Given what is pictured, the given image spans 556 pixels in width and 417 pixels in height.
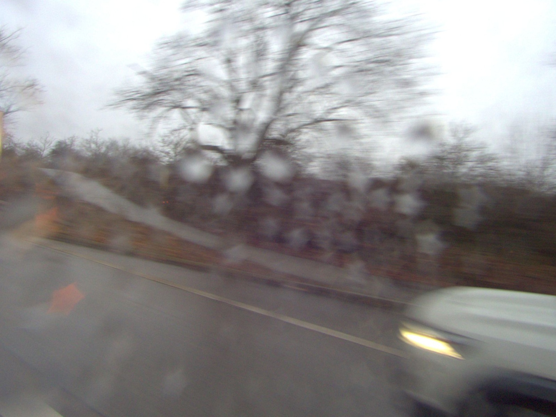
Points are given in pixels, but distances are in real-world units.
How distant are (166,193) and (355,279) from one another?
10534 millimetres

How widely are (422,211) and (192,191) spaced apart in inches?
388

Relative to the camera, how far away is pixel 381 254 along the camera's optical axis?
10.8 metres

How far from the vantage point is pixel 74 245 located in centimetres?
1026

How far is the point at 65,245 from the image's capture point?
379 inches

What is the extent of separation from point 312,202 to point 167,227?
20.4 feet

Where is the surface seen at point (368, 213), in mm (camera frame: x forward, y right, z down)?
(11937, 3147, 187)

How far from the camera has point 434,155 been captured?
1199cm

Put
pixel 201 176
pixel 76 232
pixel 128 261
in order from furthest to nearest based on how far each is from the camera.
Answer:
pixel 201 176
pixel 76 232
pixel 128 261

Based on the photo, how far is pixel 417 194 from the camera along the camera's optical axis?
12158mm

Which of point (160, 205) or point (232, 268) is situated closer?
point (232, 268)

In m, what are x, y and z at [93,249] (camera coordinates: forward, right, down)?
(9.90, -5.32, 1.15)

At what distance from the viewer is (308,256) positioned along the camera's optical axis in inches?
446

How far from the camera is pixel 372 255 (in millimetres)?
10764

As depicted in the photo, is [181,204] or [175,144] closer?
[181,204]

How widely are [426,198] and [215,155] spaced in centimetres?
1055

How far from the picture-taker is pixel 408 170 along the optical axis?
533 inches

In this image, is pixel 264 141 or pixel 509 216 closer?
pixel 509 216

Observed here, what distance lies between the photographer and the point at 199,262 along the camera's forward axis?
351 inches

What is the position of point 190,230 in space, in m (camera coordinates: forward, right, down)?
(13.17, -3.37, 0.83)

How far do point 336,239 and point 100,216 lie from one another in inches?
317

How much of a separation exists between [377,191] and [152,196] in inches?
413

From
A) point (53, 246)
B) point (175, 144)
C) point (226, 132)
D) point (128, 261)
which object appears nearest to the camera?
point (128, 261)
